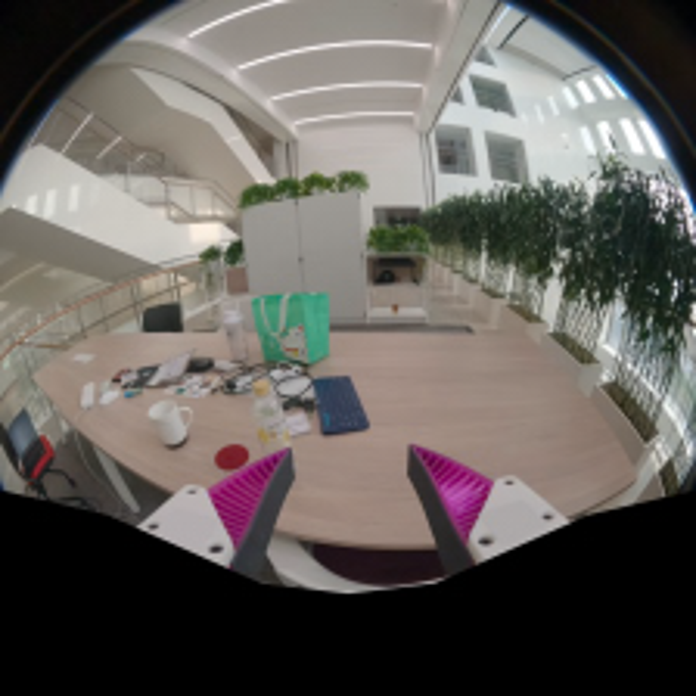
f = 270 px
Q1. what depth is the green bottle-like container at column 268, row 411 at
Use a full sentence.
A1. The estimated depth of the green bottle-like container at column 268, row 411 from the camera is 46.3cm.

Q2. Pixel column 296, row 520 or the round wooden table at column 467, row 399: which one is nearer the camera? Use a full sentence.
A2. Comparing pixel column 296, row 520 and the round wooden table at column 467, row 399, the smaller distance from the camera belongs to pixel column 296, row 520.

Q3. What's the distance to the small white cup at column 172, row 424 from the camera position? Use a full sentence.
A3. Measured from the camera, the small white cup at column 172, row 424 is 56.1cm away.

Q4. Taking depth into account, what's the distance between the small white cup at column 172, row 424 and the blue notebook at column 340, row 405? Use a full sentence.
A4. The 3D distance between the small white cup at column 172, row 424 and the blue notebook at column 340, row 405 comes to 46.2cm.

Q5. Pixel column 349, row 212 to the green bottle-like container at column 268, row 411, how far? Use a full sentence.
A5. From pixel column 349, row 212 to the green bottle-like container at column 268, row 411 it is 302.6cm.

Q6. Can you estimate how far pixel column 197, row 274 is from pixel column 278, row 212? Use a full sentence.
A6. Pixel column 197, row 274 lies at a distance from pixel column 278, row 212 of about 324.1cm.

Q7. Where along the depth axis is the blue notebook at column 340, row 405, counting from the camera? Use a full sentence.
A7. The blue notebook at column 340, row 405 lies at roughly 74.6cm from the camera.

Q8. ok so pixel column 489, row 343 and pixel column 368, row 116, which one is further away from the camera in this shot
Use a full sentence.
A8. As for pixel column 489, row 343 and pixel column 368, row 116, the farther away is pixel column 368, row 116.

